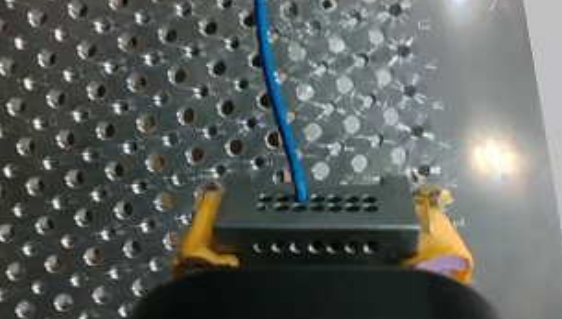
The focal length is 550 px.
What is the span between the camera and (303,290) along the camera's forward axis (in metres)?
0.082

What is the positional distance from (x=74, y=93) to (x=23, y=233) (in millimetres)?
76

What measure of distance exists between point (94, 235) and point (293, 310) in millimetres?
232

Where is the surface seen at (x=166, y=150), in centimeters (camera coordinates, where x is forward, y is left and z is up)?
(28.5, 5.7, 0.4)

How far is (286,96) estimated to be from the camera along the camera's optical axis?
281 millimetres

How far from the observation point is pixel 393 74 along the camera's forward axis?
278 millimetres

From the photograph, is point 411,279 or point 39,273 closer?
point 411,279

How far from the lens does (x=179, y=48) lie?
0.282 meters

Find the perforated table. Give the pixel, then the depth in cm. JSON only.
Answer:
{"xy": [65, 133], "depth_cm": 28.8}

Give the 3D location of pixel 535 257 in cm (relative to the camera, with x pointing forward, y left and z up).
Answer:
(28.5, -13.5, -5.2)

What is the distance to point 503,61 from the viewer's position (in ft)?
0.915

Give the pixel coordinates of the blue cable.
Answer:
(277, 87)

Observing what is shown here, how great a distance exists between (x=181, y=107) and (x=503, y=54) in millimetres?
165

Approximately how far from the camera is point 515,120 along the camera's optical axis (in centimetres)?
28.1

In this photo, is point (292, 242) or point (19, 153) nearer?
point (292, 242)

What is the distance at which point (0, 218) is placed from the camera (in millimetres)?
290

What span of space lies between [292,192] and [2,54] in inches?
8.78

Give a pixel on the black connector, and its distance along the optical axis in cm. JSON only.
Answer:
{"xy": [314, 225], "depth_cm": 11.0}

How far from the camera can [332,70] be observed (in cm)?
27.9

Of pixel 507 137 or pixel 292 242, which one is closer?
pixel 292 242
